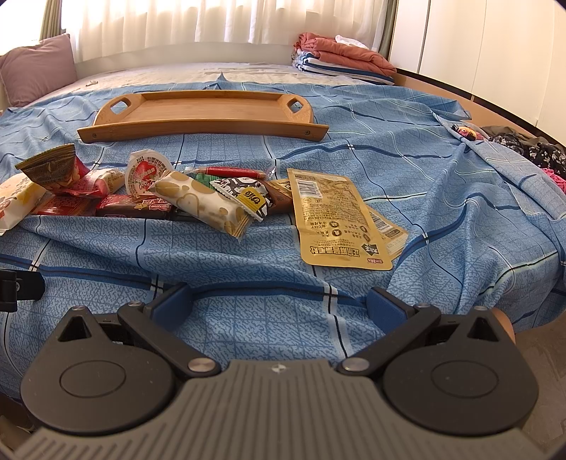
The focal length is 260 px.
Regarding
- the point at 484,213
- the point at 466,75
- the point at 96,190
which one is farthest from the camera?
the point at 466,75

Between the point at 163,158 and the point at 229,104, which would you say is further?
the point at 229,104

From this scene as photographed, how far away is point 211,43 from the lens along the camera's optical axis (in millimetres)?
1349

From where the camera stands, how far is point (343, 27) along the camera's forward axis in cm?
140.3

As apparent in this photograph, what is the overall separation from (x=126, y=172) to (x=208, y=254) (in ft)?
0.40

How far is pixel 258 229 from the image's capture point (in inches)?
7.12

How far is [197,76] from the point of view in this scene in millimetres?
879

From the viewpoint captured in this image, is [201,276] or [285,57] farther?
[285,57]

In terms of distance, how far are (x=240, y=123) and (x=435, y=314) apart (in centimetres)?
33.0

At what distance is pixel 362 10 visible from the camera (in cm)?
130.8

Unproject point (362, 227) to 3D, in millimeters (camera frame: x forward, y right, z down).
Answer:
(194, 63, 1)

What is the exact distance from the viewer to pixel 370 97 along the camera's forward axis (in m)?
0.77

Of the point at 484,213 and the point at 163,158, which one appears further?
the point at 484,213

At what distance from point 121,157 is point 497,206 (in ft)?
1.61

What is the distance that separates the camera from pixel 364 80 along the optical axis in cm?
126.2

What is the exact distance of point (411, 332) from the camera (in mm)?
67

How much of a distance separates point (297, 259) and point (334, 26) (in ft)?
6.19

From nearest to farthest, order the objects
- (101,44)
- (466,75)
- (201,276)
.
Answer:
(201,276) → (466,75) → (101,44)

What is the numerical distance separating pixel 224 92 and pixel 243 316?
1.716ft

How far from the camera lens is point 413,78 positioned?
1.16m

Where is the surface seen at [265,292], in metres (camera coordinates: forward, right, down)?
(0.146, -0.008, 0.037)

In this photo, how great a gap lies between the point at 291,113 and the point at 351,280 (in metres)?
0.37

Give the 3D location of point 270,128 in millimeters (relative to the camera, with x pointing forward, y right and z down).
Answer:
(350, -12, -134)
